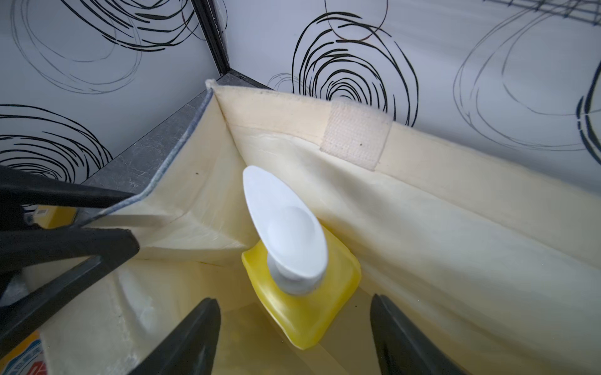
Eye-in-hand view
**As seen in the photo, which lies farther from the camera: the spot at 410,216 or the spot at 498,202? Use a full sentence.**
When the spot at 410,216 and the spot at 498,202 are compared by camera distance, the farther is the spot at 410,216.

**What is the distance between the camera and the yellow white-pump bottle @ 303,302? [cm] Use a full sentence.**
The distance between the lens and the yellow white-pump bottle @ 303,302 is 13.2 cm.

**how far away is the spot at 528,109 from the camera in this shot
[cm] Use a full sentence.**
The camera is separated from the spot at 528,109 by 29.2 cm.

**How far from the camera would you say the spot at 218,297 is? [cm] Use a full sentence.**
Judging by eye, the spot at 218,297 is 19.8 cm from the camera.

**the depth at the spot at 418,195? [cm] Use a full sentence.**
In this image, the depth of the spot at 418,195 is roughly 11.8 cm.

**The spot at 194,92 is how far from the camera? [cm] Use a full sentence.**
The spot at 194,92 sits 65.1 cm from the camera.

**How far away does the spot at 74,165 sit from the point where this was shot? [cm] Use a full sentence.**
The distance between the lens and the spot at 74,165 is 51.2 cm.

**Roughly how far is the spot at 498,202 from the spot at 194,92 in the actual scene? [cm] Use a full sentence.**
From the spot at 498,202 to the spot at 194,92 it is 74.0 cm.

